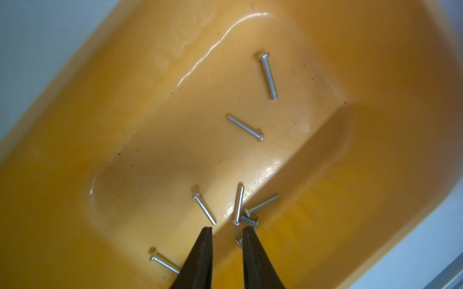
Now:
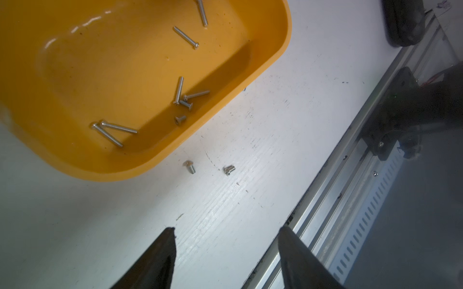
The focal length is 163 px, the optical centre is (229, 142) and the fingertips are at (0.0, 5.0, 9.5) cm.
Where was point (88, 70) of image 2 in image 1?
[135, 196]
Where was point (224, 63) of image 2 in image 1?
[302, 149]
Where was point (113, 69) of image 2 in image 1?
[160, 190]
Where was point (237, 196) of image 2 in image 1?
out of view
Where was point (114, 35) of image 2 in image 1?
[155, 147]
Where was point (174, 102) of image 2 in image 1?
[233, 222]
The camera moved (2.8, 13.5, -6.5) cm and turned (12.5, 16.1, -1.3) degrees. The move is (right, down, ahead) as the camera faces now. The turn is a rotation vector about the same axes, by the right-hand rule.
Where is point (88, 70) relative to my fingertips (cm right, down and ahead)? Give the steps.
Same point in image 1: (135, 196)
Lens distortion: small
Without the rotation = (135, 196) rotated by (-12.5, -16.1, 1.3) degrees = (38, 258)
Disparity in y = 258 − 70 = 188 px
Pixels from centre = 258 − 142 = 116 px
Depth = (focal length × move down − pixels from centre × move ahead) ÷ disparity = (163 × 13.5 − 116 × (-6.5)) ÷ 188 = (2200.5 − (-754)) ÷ 188 = 2954.5 ÷ 188 = 15.7 cm
Right of the camera ≈ -13.6 cm
Down from the camera ≈ -6.6 cm
From the fingertips = (right, down, depth) − fingertips = (-13.6, -6.6, 15.7) − (0.0, 5.0, 9.5) = (-13.6, -11.6, 6.2) cm
Would the fingertips close on that exact spot? no
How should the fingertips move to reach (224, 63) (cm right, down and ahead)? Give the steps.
Same point in image 1: (302, 149)
Lens distortion: small
Without the rotation = (302, 149) rotated by (-12.5, -16.1, 1.3) degrees = (253, 185)
Disparity in y = 185 − 63 = 122 px
Pixels from centre = 185 − 142 = 43 px
Depth = (focal length × move down − pixels from centre × move ahead) ÷ disparity = (163 × 13.5 − 43 × (-6.5)) ÷ 122 = (2200.5 − (-279.5)) ÷ 122 = 2480 ÷ 122 = 20.3 cm
Right of the camera ≈ -0.5 cm
Down from the camera ≈ -9.2 cm
From the fingertips = (right, down, depth) − fingertips = (-0.5, -9.2, 20.3) − (0.0, 5.0, 9.5) = (-0.5, -14.2, 10.8) cm
Would the fingertips close on that exact spot? no
